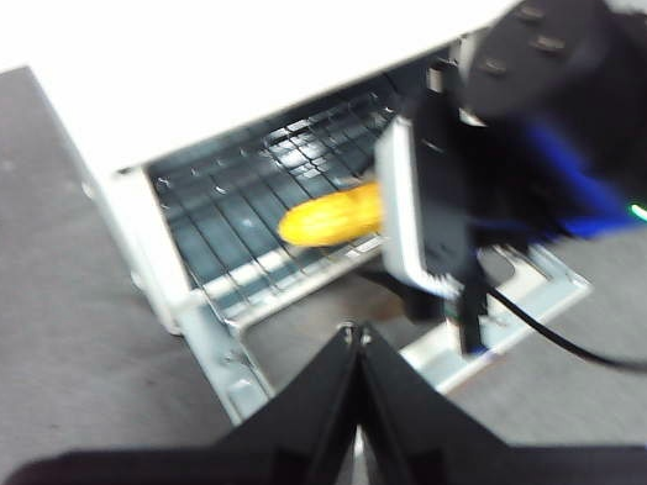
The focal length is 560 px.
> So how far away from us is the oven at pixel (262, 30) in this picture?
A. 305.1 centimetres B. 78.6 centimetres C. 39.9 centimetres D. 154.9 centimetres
C. 39.9 centimetres
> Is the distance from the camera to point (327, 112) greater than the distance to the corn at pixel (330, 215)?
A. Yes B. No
A. Yes
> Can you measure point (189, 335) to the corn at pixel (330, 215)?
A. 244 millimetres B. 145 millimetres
B. 145 millimetres
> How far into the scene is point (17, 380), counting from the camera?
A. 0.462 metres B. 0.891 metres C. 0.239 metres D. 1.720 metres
A. 0.462 metres
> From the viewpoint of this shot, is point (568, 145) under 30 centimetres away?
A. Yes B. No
A. Yes
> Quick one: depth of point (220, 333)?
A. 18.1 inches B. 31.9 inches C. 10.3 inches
A. 18.1 inches
